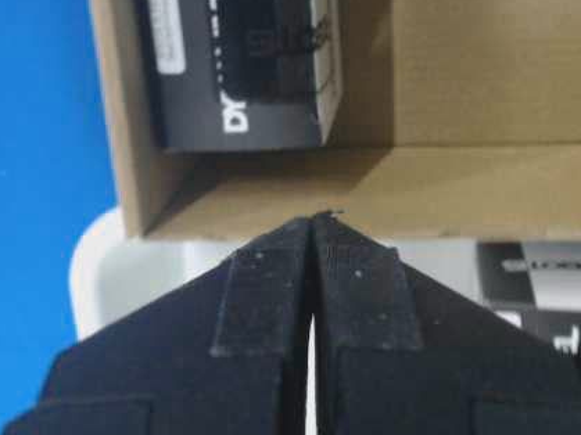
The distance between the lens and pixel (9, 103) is 31.3 cm.
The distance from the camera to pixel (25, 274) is 34.0 cm.
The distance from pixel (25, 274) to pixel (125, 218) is 11.3 cm.
